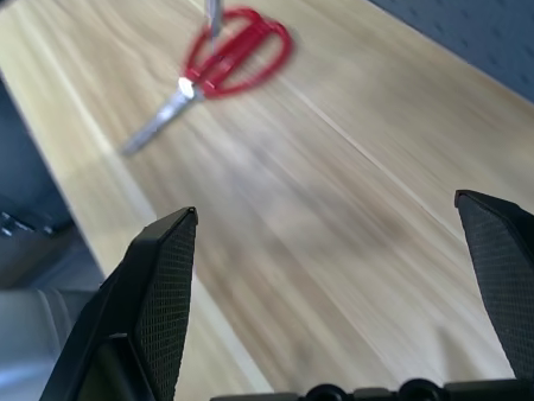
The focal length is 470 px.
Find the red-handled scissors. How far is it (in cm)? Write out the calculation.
Pixel: (204, 81)
Opposite edges: (123, 152), (273, 21)
Size in pixels = √((273 − 123)² + (152 − 21)²) = 199 px
Actual size ≈ 16.1 cm
Distance from the camera = focal length × actual size / size in pixels = 470 × 16.1 / 199 = 38.0 cm
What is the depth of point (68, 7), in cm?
46.7
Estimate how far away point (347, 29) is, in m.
0.374
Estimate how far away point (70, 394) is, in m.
0.070
